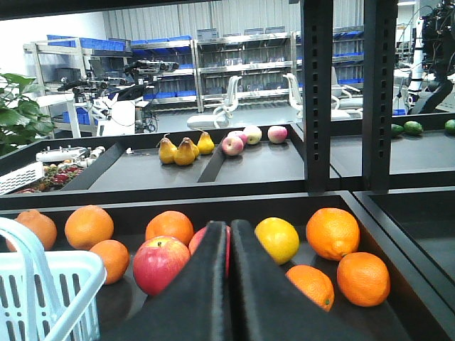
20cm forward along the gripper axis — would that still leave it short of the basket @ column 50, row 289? No
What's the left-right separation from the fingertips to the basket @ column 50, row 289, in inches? Probably 6.0in to the left.
